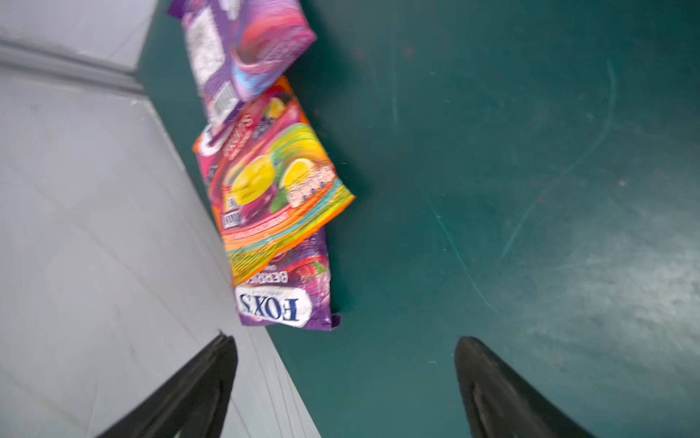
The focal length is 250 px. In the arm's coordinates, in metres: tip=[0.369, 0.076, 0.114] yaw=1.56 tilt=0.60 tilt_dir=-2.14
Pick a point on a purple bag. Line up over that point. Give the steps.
Purple bag: pixel (285, 295)
Spot straight below the gripper: (416, 262)
Gap right in the image ≈ -0.111 m
Gap up in the image ≈ -0.041 m
Image right, in the arm's axes = (cos(yaw), sin(yaw)) = (cos(1.56), sin(1.56)) = (0.011, 1.000)
Image up, in the arm's axes = (-sin(yaw), cos(yaw)) = (-1.000, 0.011)
Move = gap right × image right + gap up × image up = -0.111 × (0.011, 1.000) + (-0.041) × (-1.000, 0.011) = (0.040, -0.111) m
Goal = tip + move = (0.369, 0.076) + (0.040, -0.111) = (0.409, -0.035) m
Length of the move = √(0.040² + (-0.111)²) = 0.118 m
Already lined up (within 0.02 m)? 0.118 ≥ 0.02, so no
